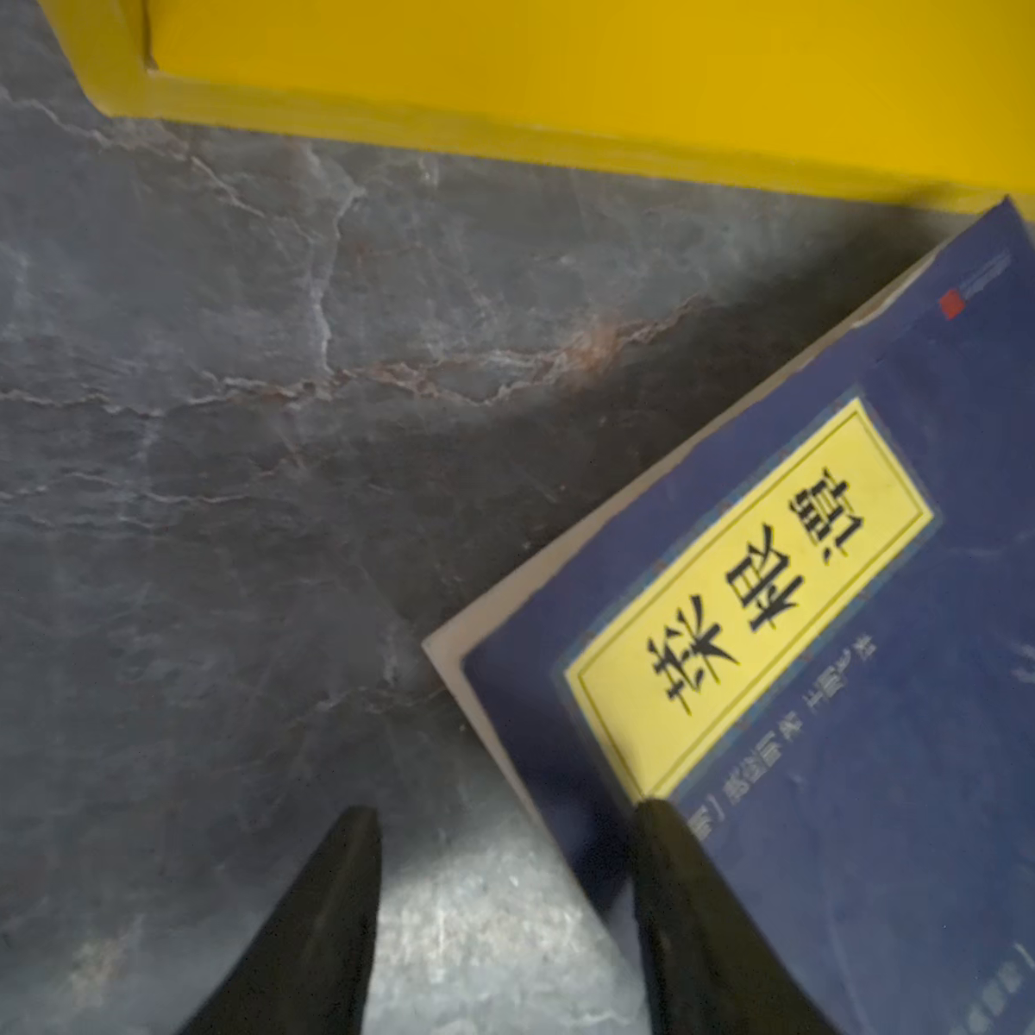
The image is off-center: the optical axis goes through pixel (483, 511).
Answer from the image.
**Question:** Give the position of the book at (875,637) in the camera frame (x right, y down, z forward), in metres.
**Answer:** [0.078, 0.025, 0.121]

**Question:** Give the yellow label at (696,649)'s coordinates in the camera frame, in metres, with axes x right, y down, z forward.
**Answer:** [0.037, 0.024, 0.108]

